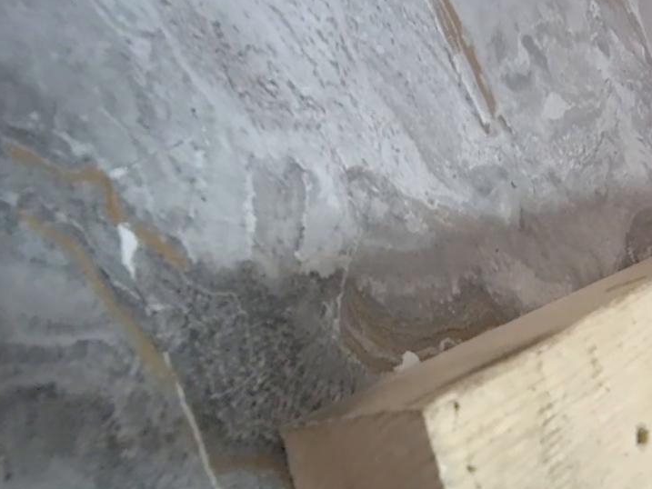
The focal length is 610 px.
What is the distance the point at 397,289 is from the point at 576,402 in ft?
0.162

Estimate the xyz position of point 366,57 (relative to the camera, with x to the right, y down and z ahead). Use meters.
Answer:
(0.011, -0.040, 0.154)

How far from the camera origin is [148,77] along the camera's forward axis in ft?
0.392

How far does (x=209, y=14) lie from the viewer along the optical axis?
0.131 m

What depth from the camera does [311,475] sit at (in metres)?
0.108

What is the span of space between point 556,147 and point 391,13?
0.240 ft

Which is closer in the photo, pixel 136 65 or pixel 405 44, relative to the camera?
pixel 136 65

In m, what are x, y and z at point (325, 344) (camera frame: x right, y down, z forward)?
(0.000, 0.020, 0.125)

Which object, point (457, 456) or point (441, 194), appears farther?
point (441, 194)

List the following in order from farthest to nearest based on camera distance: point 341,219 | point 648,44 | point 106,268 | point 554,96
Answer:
point 648,44
point 554,96
point 341,219
point 106,268

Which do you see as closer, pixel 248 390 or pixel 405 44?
pixel 248 390

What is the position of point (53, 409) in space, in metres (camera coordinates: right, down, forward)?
(-0.038, 0.023, 0.096)

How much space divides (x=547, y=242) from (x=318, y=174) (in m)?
0.085

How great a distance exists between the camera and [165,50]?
12.3 cm

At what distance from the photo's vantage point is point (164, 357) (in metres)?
0.107

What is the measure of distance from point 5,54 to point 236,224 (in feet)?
0.129

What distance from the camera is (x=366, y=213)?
14.1cm

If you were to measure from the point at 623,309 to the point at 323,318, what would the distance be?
0.066m

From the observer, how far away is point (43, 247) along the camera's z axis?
10.2cm

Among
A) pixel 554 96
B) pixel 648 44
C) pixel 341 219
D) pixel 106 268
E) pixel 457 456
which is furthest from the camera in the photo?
pixel 648 44

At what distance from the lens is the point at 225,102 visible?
0.127 meters

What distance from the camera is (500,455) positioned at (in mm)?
91

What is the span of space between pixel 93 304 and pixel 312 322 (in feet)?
0.128
